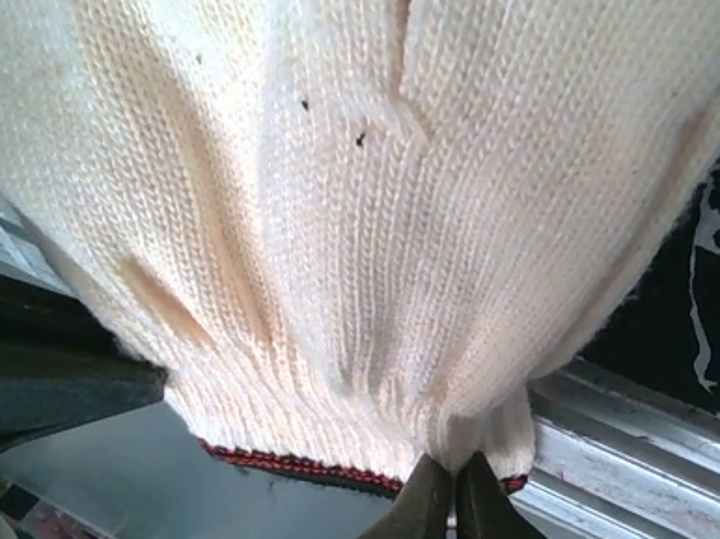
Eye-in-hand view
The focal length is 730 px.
The gap from the gripper tips to the beige glove is around 7 cm.
